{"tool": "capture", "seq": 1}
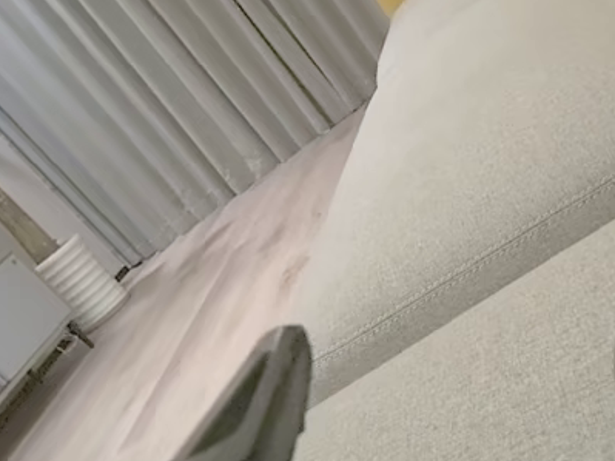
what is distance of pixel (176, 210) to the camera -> 4.09 meters
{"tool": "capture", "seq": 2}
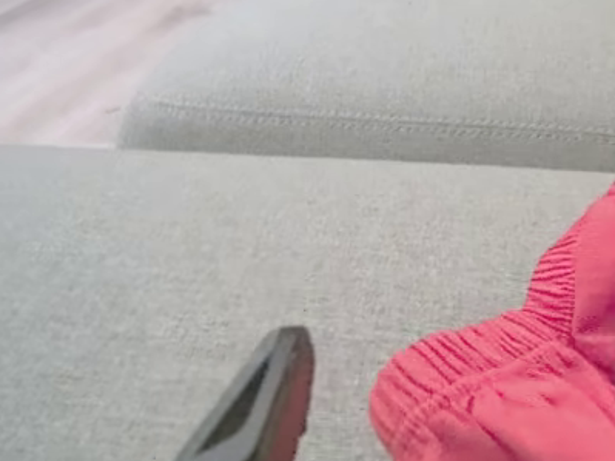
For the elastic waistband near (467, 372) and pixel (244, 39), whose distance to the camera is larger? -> Pixel (244, 39)
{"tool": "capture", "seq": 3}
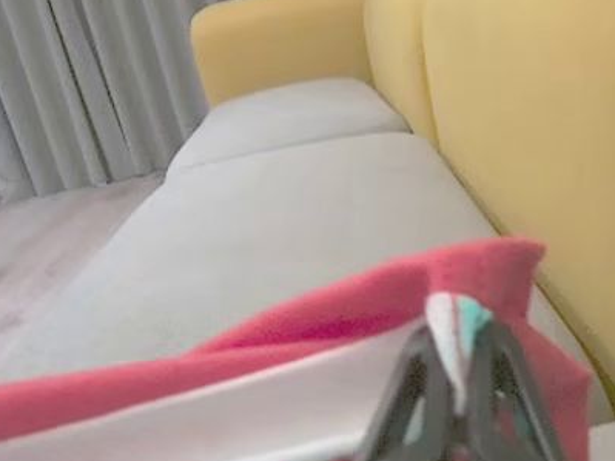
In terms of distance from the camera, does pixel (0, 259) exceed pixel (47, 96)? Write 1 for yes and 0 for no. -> 0
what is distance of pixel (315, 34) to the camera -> 2.70 meters
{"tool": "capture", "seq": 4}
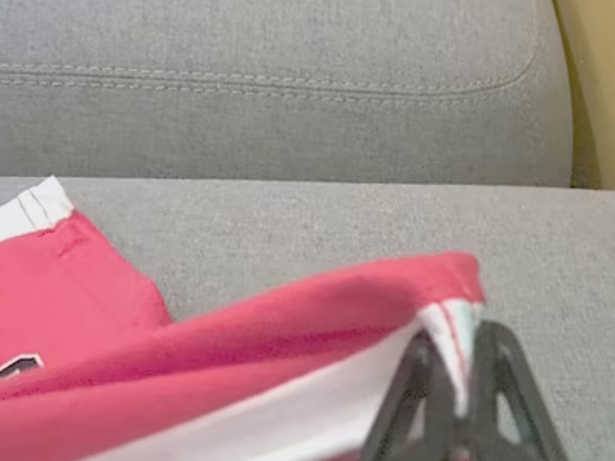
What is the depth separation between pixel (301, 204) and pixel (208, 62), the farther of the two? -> 0.11 meters
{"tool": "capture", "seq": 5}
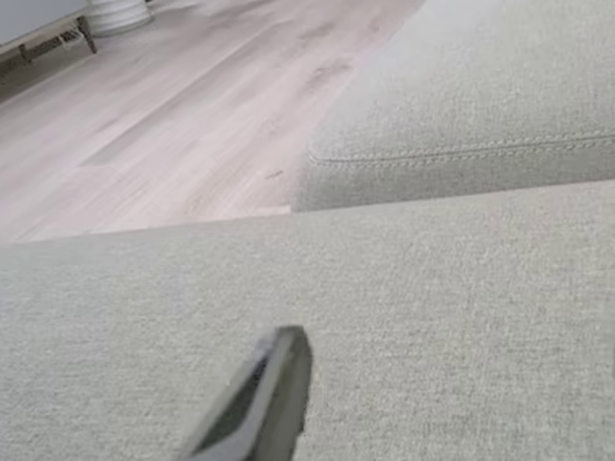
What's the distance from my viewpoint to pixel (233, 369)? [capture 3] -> 0.12 meters
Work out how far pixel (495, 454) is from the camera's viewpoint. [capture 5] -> 0.19 meters
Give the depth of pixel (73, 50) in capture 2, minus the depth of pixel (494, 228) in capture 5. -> 1.50 meters
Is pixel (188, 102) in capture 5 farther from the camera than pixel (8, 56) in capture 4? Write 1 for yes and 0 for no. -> 1
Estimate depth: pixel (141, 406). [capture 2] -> 0.23 meters
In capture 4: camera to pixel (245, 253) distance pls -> 0.29 meters
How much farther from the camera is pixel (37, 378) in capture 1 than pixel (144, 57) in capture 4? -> 2.95 meters
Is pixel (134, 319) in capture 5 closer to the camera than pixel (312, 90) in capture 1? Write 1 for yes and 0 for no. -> 1
